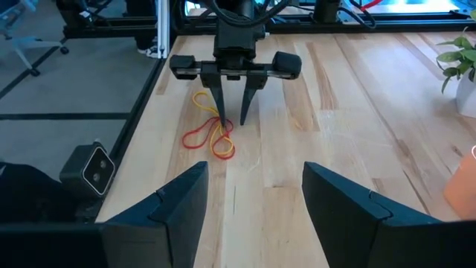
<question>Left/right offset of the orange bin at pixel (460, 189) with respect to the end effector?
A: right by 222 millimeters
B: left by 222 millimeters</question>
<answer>A</answer>
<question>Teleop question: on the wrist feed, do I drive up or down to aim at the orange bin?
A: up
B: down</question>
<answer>B</answer>
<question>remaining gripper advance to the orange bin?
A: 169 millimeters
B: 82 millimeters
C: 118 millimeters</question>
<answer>C</answer>
